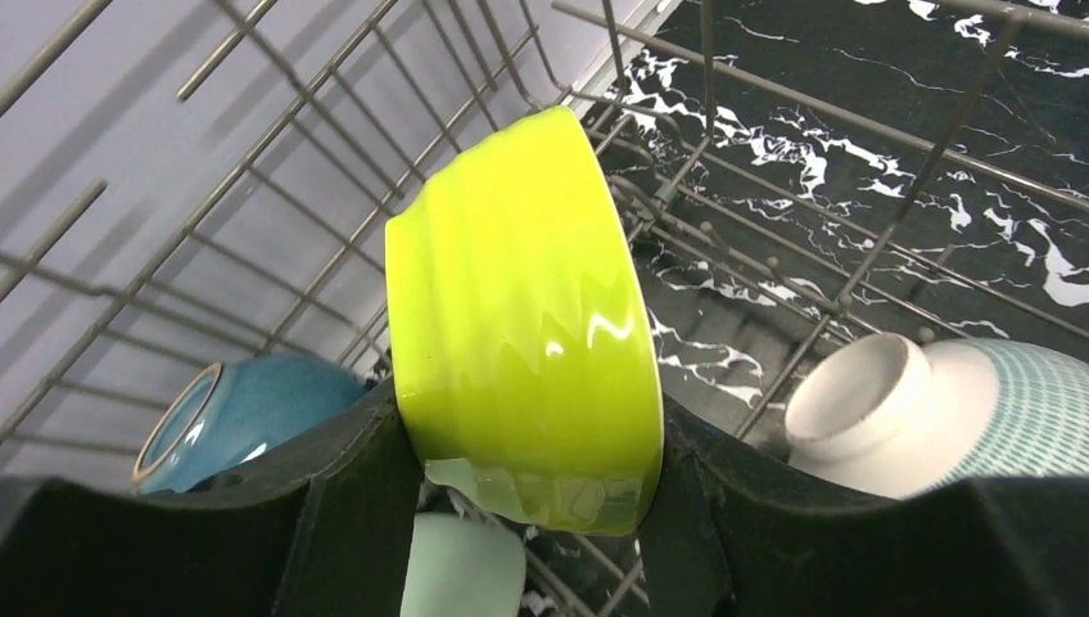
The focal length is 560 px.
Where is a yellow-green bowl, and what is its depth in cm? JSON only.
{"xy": [523, 346], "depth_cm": 9.5}
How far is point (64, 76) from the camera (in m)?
0.194
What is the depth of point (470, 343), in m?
0.099
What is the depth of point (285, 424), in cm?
24.9
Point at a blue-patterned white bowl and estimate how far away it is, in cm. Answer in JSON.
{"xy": [913, 418], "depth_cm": 15.2}
